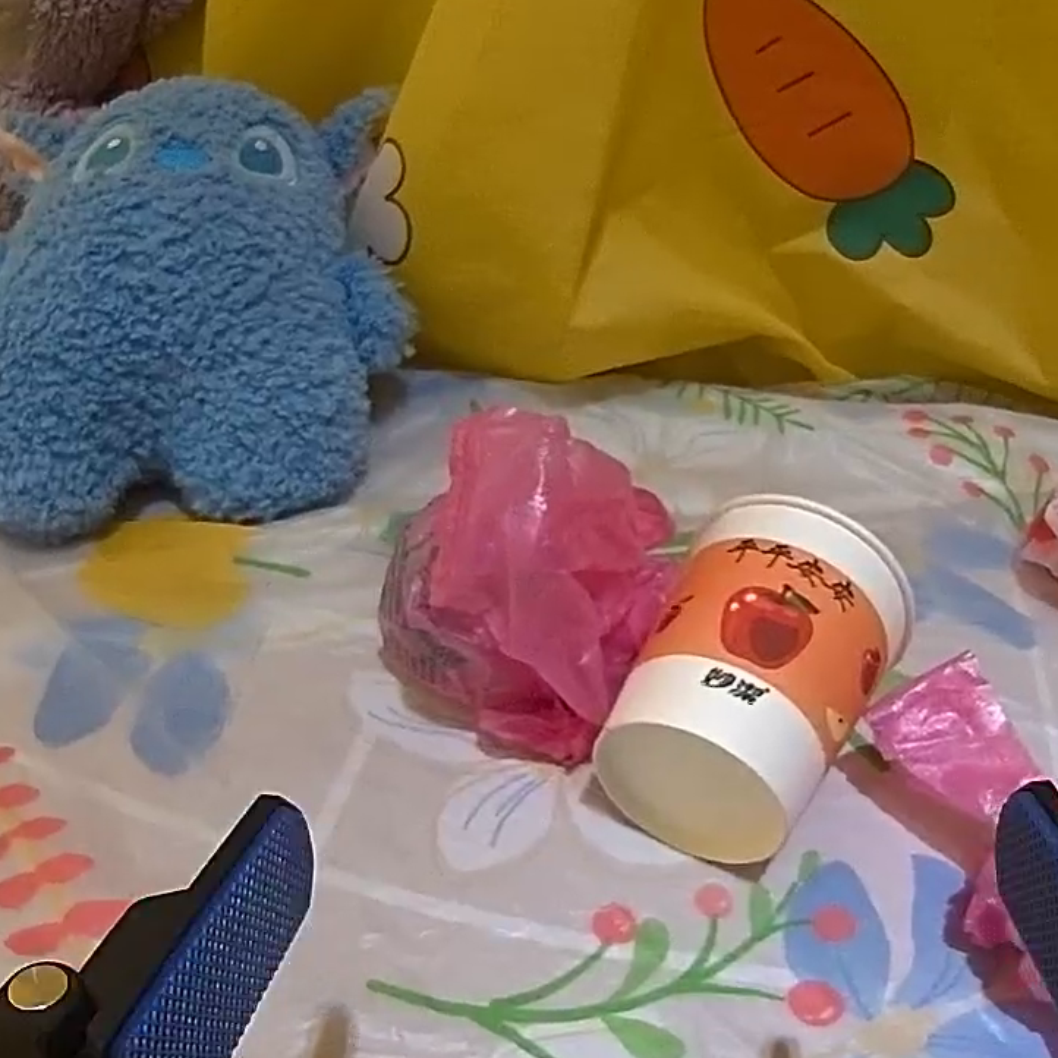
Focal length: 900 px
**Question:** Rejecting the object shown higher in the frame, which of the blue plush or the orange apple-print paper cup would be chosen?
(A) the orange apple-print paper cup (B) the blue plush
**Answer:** (A)

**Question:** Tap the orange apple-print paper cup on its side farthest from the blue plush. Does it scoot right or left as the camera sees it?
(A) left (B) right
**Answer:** (A)

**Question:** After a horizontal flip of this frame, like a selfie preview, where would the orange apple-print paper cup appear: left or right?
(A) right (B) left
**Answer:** (B)

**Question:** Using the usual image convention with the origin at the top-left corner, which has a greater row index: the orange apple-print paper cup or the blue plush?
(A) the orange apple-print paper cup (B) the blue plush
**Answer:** (A)

